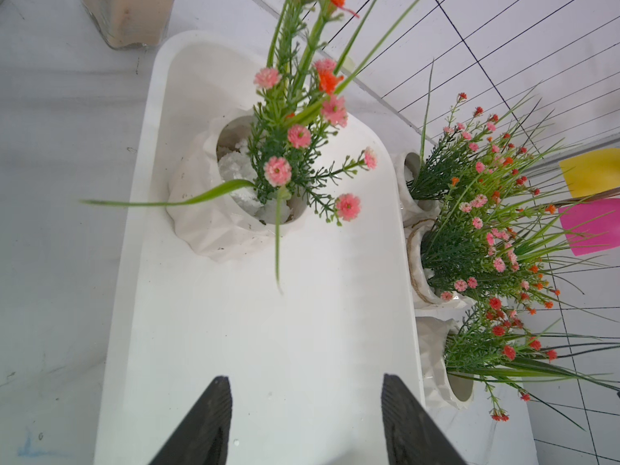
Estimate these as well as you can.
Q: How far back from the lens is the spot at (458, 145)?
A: around 288 mm
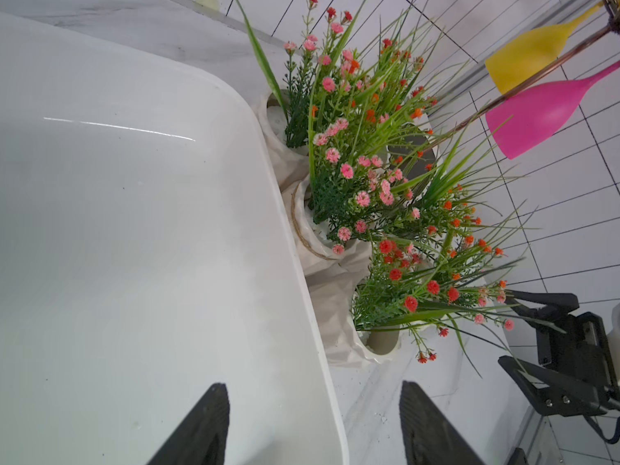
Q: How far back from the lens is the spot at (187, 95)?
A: around 235 mm
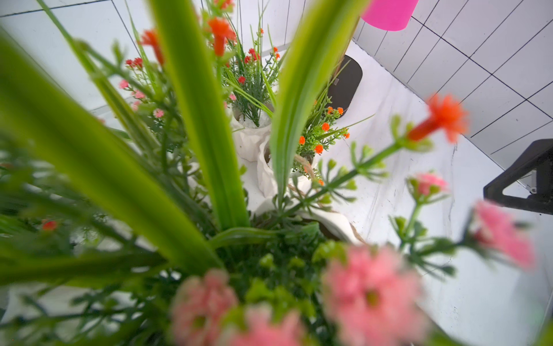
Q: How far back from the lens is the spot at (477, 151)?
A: around 438 mm
